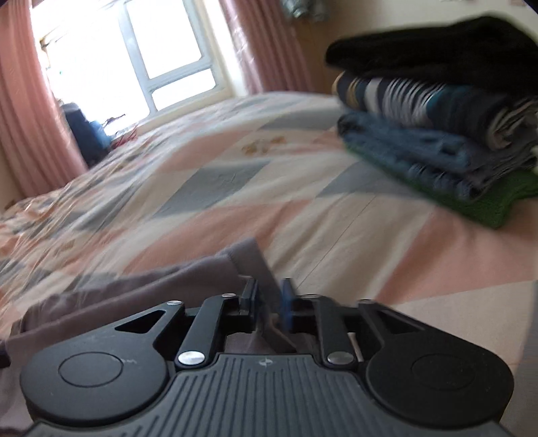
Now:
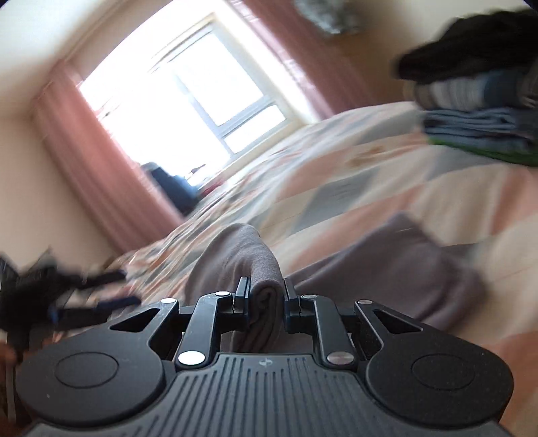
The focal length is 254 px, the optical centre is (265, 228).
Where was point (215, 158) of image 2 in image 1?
[135, 111]
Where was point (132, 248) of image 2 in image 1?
[34, 193]
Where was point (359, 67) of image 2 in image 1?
[309, 54]
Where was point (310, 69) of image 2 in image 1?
[257, 42]
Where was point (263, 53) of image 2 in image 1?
[218, 16]
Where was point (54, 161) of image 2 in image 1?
out of view
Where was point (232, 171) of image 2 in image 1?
[148, 128]
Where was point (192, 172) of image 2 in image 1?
[108, 121]
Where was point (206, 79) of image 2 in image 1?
[153, 29]
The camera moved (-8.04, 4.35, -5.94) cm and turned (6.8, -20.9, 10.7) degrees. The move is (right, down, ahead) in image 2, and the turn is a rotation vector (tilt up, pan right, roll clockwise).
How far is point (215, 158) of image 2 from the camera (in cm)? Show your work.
In image 1: (135, 111)
Lens distortion: too large to triangulate
Estimated depth ≈ 280.4 cm
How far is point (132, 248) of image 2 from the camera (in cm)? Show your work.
In image 1: (34, 193)
Lens distortion: too large to triangulate
Estimated depth ≈ 221.3 cm
